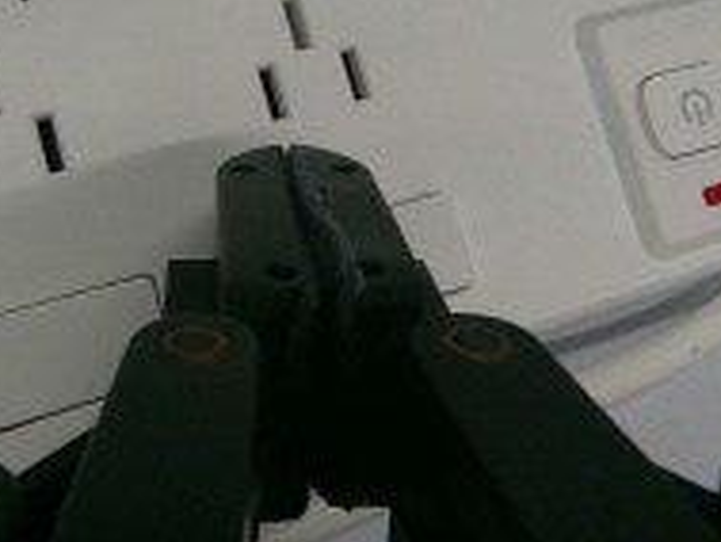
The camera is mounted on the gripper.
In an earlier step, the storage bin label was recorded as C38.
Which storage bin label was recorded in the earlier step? The recorded storage bin label was C38.
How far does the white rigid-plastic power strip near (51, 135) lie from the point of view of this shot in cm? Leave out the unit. 10.3
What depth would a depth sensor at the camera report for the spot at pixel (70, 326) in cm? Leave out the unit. 10.1
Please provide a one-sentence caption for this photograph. A dark gripper is positioned over a pale electrical unit.
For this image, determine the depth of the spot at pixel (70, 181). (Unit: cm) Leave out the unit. 10.3
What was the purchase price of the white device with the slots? The purchase price cannot be determined from the photograph.
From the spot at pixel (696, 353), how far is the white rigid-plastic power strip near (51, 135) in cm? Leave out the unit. 11.3
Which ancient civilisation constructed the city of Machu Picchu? The Inca civilisation
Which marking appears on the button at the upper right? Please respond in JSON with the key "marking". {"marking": "power symbol"}
